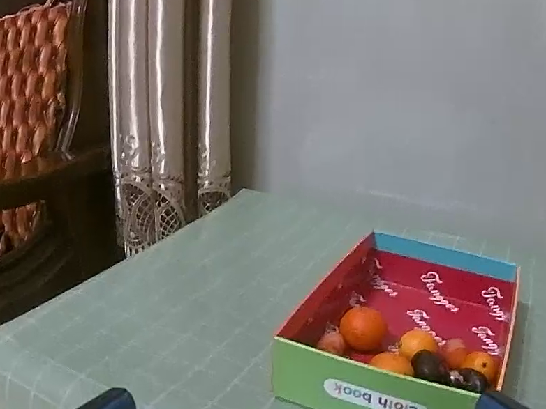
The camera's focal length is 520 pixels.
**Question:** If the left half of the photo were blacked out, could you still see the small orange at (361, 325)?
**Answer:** yes

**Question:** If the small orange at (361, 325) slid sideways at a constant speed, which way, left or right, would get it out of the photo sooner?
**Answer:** right

